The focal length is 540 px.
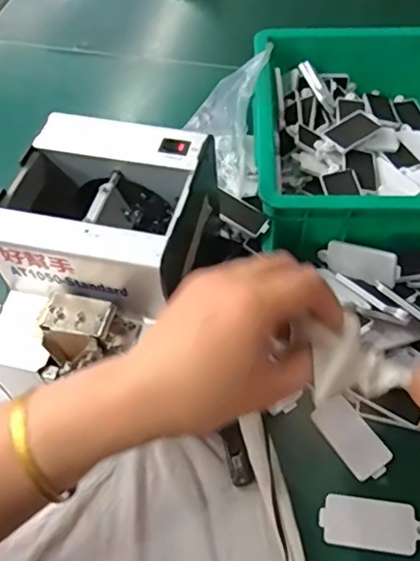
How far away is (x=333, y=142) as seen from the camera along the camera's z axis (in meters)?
0.513

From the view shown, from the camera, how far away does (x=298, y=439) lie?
1.330ft

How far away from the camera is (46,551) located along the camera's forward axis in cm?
36.9

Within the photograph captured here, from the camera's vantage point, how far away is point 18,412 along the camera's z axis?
283 mm

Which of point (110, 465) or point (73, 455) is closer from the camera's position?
point (73, 455)

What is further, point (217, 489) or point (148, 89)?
point (148, 89)

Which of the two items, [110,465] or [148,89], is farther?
[148,89]

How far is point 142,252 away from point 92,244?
3.3 centimetres

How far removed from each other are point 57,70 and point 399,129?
17.32 inches

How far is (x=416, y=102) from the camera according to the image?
1.966 ft

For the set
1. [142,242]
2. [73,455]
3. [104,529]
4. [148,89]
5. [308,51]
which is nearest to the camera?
[73,455]

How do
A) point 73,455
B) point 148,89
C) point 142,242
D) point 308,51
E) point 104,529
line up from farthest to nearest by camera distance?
point 148,89 > point 308,51 > point 104,529 > point 142,242 > point 73,455

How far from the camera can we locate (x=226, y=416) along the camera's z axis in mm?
291

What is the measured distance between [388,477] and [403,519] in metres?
0.029

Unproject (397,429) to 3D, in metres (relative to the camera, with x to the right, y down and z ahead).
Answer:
(0.143, 0.113, 0.401)

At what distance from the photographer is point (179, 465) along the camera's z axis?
1.305ft

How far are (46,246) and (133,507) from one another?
0.636ft

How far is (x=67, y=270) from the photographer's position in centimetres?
35.6

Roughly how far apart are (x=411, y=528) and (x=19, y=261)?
1.048ft

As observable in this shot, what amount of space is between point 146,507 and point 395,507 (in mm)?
175

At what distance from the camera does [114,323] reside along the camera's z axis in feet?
1.196

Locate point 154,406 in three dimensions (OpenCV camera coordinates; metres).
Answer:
(-0.028, 0.063, 0.271)

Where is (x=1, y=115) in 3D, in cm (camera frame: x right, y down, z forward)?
(-26.0, -20.6, 68.2)
